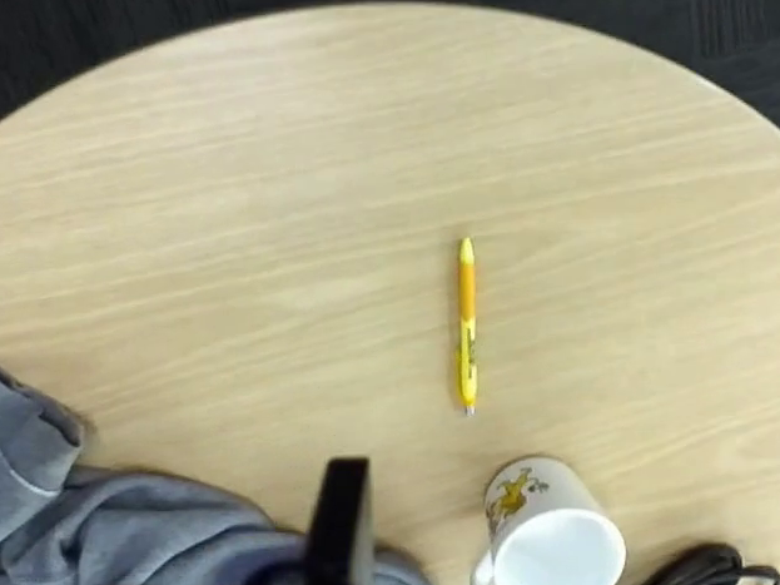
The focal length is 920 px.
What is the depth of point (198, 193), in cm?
58.0
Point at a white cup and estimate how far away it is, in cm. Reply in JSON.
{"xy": [550, 569], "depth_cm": 66.5}
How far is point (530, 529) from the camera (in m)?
0.656
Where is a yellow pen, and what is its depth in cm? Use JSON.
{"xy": [466, 246], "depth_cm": 61.2}
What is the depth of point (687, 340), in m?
0.687
